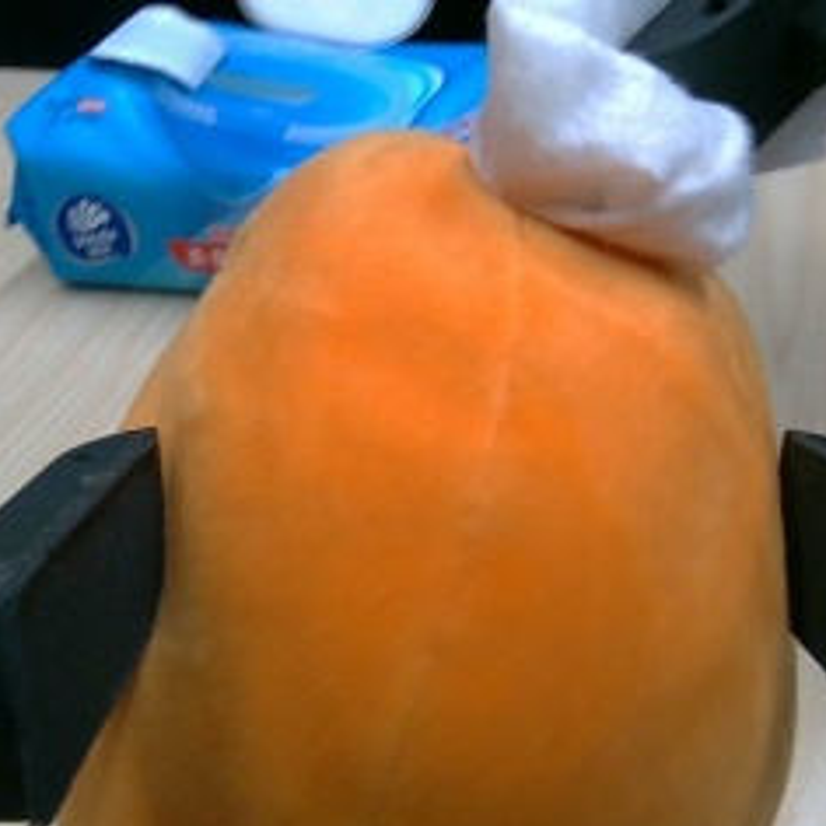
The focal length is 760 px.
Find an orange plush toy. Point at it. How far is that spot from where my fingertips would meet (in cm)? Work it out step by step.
Where the fingertips would meet: at (463, 470), depth: about 11.4 cm
Orange plush toy: at (467, 656), depth: about 6.8 cm
Forward = object depth - fingertip depth = 6.8 - 11.4 = -4.6 cm
Right of the fingertips: about -0.3 cm
Down from the fingertips: about 1.4 cm
Distance = sqrt(forward^2 + right^2 + down^2) = sqrt((-4.6)^2 + (-0.3)^2 + 1.4^2) = 4.8 cm
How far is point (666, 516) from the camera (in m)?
0.074
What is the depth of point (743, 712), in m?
0.077
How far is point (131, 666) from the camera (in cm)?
7.7
